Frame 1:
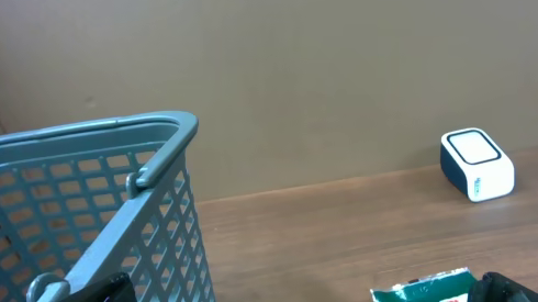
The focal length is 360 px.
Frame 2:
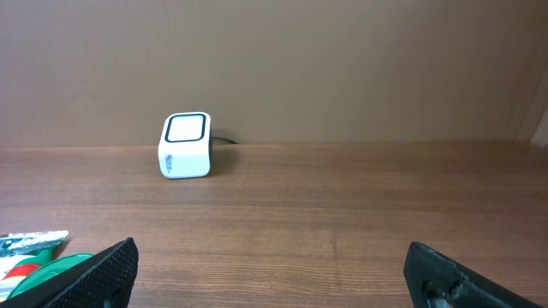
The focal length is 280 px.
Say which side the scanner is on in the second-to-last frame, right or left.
right

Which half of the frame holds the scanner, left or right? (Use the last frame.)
left

